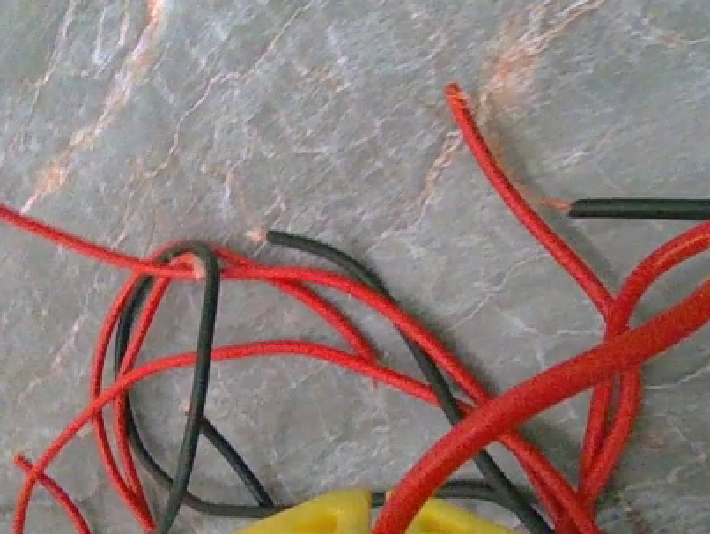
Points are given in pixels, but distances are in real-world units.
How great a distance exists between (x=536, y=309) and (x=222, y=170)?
9.2cm

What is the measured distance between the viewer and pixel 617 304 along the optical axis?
0.115m

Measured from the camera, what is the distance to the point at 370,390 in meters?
0.156

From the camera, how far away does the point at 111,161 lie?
211 mm

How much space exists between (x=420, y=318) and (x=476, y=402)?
2.2 centimetres

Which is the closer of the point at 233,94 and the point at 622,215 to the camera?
the point at 622,215

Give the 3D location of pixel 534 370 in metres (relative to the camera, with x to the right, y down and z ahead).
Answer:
(0.035, 0.020, 0.132)

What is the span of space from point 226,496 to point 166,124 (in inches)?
4.08

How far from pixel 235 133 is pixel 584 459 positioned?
0.114 meters

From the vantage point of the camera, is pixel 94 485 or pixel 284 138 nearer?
pixel 284 138

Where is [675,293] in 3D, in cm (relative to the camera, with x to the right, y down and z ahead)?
(5.5, 0.5, 11.6)

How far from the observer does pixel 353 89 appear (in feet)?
0.508

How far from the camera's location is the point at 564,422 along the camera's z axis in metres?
0.129

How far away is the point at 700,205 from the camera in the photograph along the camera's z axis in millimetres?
110

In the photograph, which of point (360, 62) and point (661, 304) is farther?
point (360, 62)

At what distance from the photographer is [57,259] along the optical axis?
232 millimetres

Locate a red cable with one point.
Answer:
(573, 362)

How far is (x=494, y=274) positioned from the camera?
0.136 m
